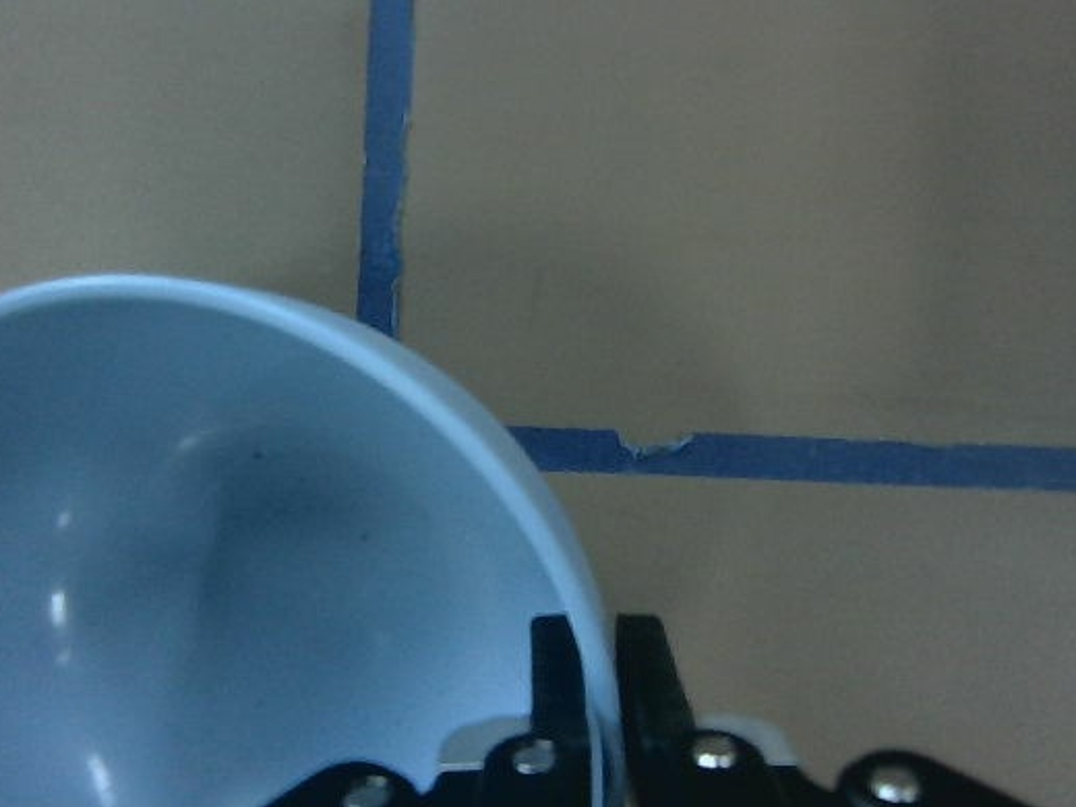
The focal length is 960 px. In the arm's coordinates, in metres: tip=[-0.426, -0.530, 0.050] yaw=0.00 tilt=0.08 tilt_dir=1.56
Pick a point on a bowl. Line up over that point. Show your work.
Bowl: pixel (164, 557)
Spot straight below the gripper: (595, 675)
Offset right in the picture ~ -0.087 m
Offset up in the picture ~ 0.011 m
Picture right, in the arm's axes = (cos(yaw), sin(yaw)) = (cos(0.00), sin(0.00)) = (1.000, 0.000)
Picture up, in the arm's axes = (-sin(yaw), cos(yaw)) = (0.000, 1.000)
Move = offset right * picture right + offset up * picture up = -0.087 * (1.000, 0.000) + 0.011 * (0.000, 1.000) = (-0.087, 0.011) m
Goal = tip + move = (-0.426, -0.530) + (-0.087, 0.011) = (-0.513, -0.519) m
Distance to move = sqrt((-0.087)**2 + 0.011**2) = 0.088 m
Lined up already (within 0.02 m)? 0.088 >= 0.02, so no
